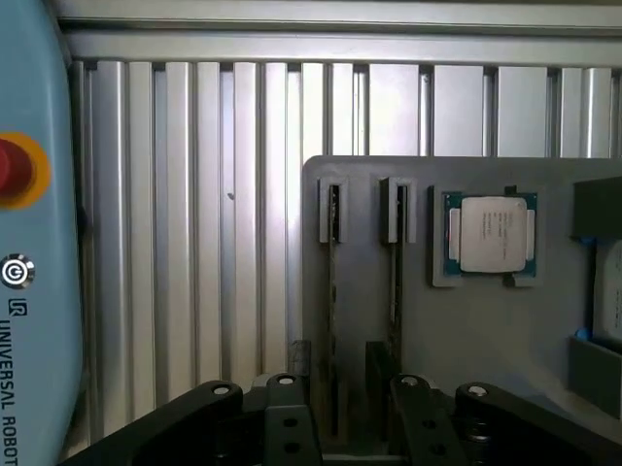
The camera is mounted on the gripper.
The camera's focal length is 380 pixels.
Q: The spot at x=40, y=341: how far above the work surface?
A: ~3.9 centimetres.
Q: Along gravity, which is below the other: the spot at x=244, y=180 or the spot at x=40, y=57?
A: The spot at x=244, y=180.
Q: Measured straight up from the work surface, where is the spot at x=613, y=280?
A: ~2.6 centimetres.
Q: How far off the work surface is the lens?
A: ~22.8 centimetres.
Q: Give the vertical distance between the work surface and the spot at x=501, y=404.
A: ~13.6 centimetres.
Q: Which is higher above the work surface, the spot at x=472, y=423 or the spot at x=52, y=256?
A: The spot at x=472, y=423.
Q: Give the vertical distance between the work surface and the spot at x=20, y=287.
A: ~3.9 centimetres.
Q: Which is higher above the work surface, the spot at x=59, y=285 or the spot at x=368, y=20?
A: The spot at x=59, y=285.
